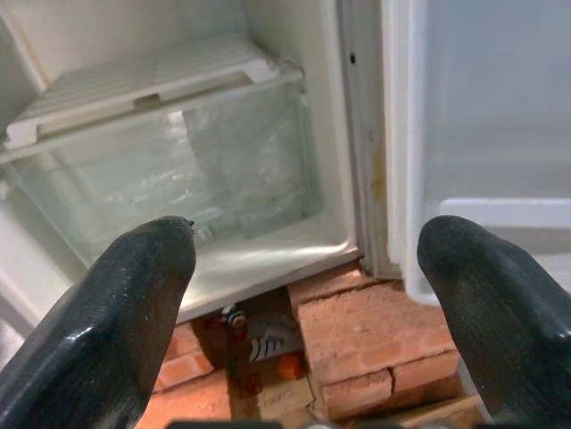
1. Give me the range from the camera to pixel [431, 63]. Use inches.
about 9.8 in
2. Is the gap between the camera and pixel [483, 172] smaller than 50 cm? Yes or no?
yes
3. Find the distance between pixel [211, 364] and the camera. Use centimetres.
about 58.8 cm
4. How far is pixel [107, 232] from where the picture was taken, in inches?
about 19.6 in
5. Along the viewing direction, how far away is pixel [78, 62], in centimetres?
about 58.5 cm
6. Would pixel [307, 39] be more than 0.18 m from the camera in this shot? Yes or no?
yes
